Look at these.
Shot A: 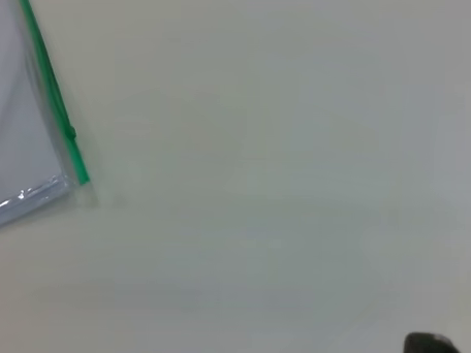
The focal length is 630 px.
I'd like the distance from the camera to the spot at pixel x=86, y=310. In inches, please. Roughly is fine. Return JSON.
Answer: {"answer_in": 19}
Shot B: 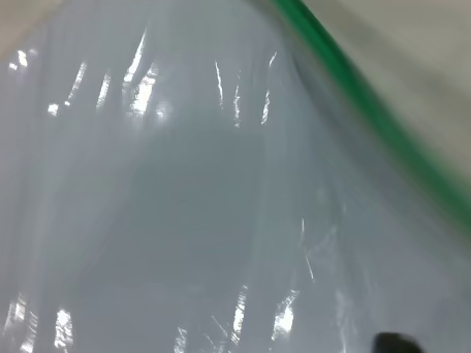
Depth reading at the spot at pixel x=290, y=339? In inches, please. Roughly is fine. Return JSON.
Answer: {"answer_in": 10}
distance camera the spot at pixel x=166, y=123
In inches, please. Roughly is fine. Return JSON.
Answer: {"answer_in": 12}
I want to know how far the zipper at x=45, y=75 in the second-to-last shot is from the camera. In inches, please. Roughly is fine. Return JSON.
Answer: {"answer_in": 24}
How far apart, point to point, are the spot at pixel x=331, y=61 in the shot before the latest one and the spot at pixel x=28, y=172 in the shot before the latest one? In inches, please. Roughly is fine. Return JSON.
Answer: {"answer_in": 12}
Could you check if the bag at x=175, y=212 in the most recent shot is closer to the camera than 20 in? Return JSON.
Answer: {"answer": true}
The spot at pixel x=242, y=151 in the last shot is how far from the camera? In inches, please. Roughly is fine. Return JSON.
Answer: {"answer_in": 11}
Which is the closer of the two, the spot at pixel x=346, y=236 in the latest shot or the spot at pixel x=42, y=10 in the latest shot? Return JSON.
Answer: {"answer": "spot at pixel x=346, y=236 in the latest shot"}
